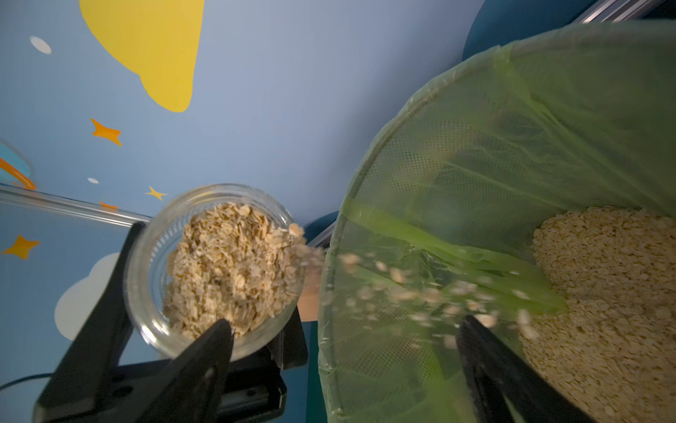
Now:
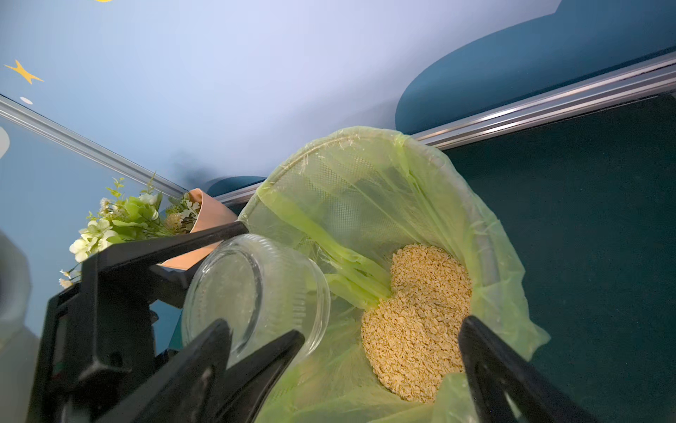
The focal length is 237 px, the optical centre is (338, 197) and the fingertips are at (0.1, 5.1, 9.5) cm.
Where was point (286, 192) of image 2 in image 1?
[371, 200]
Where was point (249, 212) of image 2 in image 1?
[339, 235]
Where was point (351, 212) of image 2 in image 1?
[453, 200]
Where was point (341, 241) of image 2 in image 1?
[453, 240]
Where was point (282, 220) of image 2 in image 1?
[376, 233]
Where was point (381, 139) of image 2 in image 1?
[471, 73]
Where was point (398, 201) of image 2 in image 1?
[517, 159]
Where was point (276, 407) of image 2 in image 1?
out of view
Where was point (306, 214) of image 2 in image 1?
[400, 219]
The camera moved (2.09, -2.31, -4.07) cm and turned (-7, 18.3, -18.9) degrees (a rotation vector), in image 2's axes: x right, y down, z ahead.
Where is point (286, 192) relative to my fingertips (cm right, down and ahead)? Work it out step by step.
Match in image 1: (371, 200)
Lens distortion: small
Corrected for the turn = (371, 200) rotated by (7, -18.3, 18.9) degrees = (298, 169)
Disparity in y = 169 − 192 = -23 px
Pixels from centre = 169 − 197 = -28 px
Depth = (focal length × move down − pixels from centre × move ahead) ÷ disparity = (237 × (-2.31) − (-28) × (-4.07)) ÷ (-23) = (-547.47 − 113.96) ÷ (-23) = -661.43 ÷ (-23) = 28.8 cm
Right of the camera = (x − centre x) × depth ÷ focal length = (286 − 338) × 28.8 ÷ 237 = -6.3 cm
Down from the camera = (y − centre y) × depth ÷ focal length = (192 − 197) × 28.8 ÷ 237 = -0.6 cm
From the fingertips = (right, down, depth) − fingertips = (-6.3, -0.6, 28.8) − (0.1, 5.1, 9.5) = (-6.4, -5.7, 19.3) cm
Is that point where the fingertips would close? no
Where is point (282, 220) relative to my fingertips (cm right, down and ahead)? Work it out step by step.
Match in image 1: (376, 233)
Lens distortion: small
Corrected for the turn = (376, 233) rotated by (7, -18.3, 18.9) degrees = (292, 202)
Disparity in y = 202 − 220 = -18 px
Pixels from centre = 202 − 197 = 5 px
Depth = (focal length × move down − pixels from centre × move ahead) ÷ disparity = (237 × (-2.31) − 5 × (-4.07)) ÷ (-18) = (-547.47 − (-20.35)) ÷ (-18) = -527.12 ÷ (-18) = 29.3 cm
Right of the camera ≈ -6.9 cm
Down from the camera ≈ 2.6 cm
From the fingertips = (right, down, depth) − fingertips = (-6.9, 2.6, 29.3) − (0.1, 5.1, 9.5) = (-7.0, -2.5, 19.8) cm
Is that point where the fingertips would close? no
